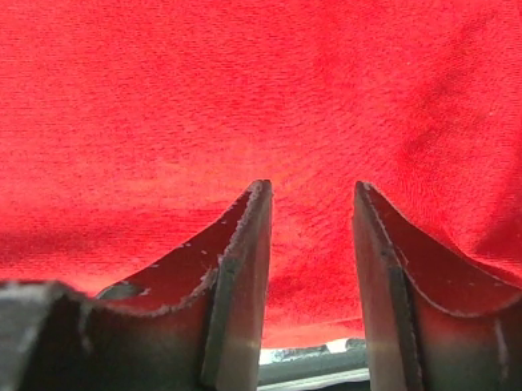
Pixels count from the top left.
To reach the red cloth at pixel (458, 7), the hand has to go right.
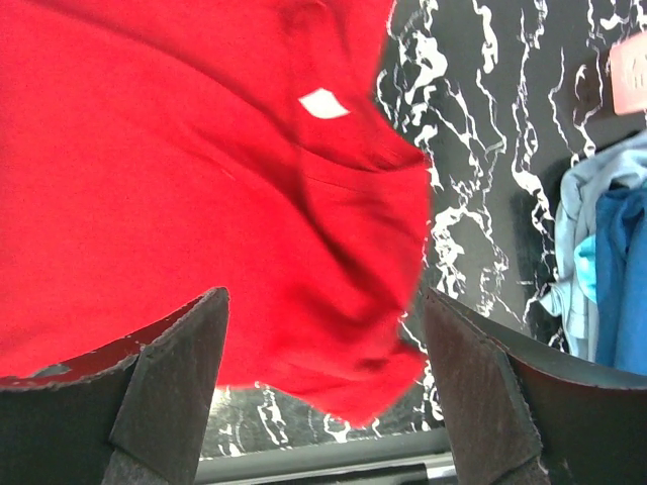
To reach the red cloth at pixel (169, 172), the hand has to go left.
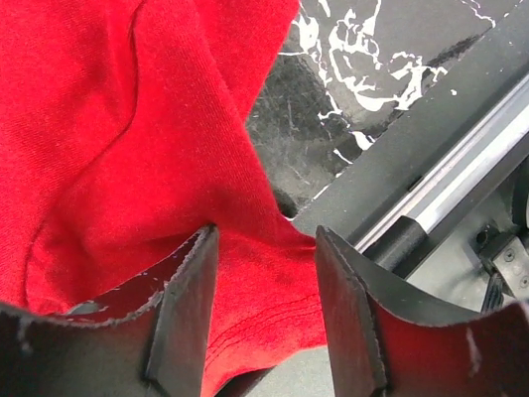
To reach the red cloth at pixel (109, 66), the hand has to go left.
